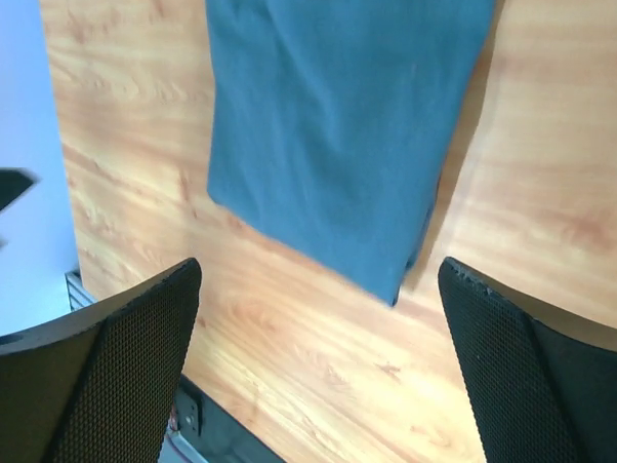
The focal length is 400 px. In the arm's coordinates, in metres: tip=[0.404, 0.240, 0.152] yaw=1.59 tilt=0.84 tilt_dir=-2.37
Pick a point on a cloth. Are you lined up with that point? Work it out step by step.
Cloth: pixel (342, 68)
Where the gripper would land if it went straight down: (452, 197)
Gap right in the image ≈ -0.060 m
Gap up in the image ≈ 0.078 m
Image right, in the arm's axes = (cos(yaw), sin(yaw)) = (cos(1.59), sin(1.59)) = (-0.019, 1.000)
Image up, in the arm's axes = (-sin(yaw), cos(yaw)) = (-1.000, -0.019)
Move = gap right × image right + gap up × image up = -0.060 × (-0.019, 1.000) + 0.078 × (-1.000, -0.019) = (-0.077, -0.061) m
Goal = tip + move = (0.404, 0.240) + (-0.077, -0.061) = (0.327, 0.179) m
Distance to move = √((-0.077)² + (-0.061)²) = 0.098 m
Lined up (within 0.02 m)? 0.098 ≥ 0.02, so no
